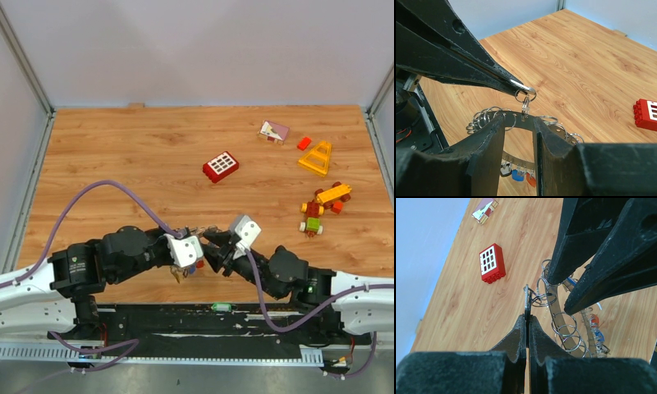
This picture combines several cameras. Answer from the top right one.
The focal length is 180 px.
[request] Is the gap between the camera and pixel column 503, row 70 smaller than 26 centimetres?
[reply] yes
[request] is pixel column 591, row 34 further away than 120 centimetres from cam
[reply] no
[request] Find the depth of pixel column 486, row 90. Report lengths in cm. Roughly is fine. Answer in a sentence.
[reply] Pixel column 486, row 90 has a depth from the camera of 48 centimetres.
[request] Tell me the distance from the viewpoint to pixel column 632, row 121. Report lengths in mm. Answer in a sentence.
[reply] From the viewpoint of this photo, pixel column 632, row 121 is 415 millimetres away.
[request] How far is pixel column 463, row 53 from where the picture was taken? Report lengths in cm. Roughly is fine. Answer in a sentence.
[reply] Pixel column 463, row 53 has a depth from the camera of 12 centimetres.
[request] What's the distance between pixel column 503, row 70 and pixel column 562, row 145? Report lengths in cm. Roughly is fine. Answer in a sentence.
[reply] The straight-line distance between pixel column 503, row 70 and pixel column 562, row 145 is 8 centimetres.
